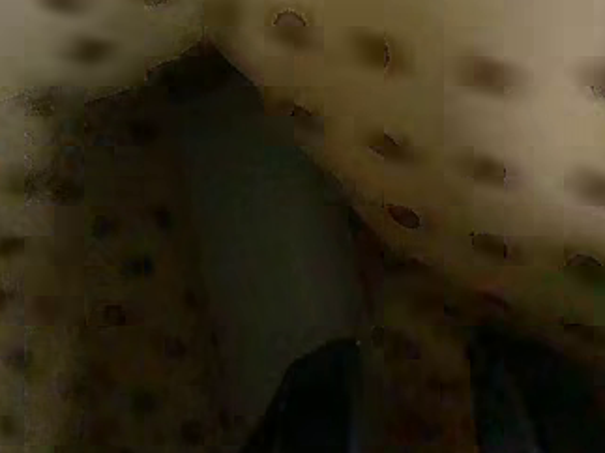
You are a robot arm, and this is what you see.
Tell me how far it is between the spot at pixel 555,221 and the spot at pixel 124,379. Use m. 0.066 m
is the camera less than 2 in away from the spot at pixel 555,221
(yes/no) No
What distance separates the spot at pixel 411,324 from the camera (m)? 0.099 m
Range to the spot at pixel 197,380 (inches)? 4.2 in
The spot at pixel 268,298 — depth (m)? 0.103 m
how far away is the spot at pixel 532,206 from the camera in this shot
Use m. 0.070 m
